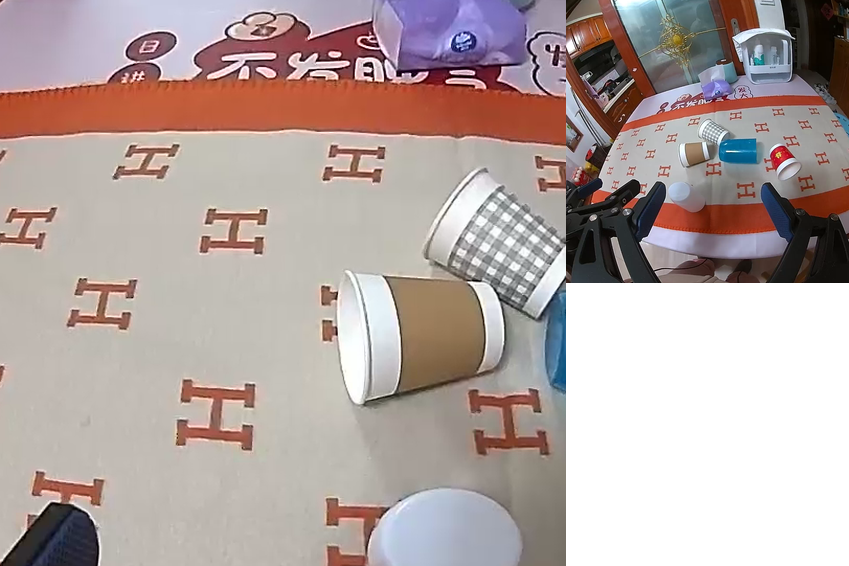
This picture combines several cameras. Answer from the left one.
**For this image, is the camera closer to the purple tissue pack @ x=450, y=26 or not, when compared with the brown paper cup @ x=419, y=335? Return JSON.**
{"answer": false}

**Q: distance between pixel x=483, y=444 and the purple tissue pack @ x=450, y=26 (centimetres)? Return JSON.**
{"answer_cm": 41.1}

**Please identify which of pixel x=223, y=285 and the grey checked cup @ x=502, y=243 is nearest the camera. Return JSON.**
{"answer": "grey checked cup @ x=502, y=243"}

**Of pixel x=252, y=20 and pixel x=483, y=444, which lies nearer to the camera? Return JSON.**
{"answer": "pixel x=483, y=444"}

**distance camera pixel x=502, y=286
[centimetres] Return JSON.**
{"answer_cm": 38.3}

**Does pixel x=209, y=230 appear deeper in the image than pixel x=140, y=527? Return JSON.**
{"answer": true}

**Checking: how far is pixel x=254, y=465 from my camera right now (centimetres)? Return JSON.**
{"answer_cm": 35.1}

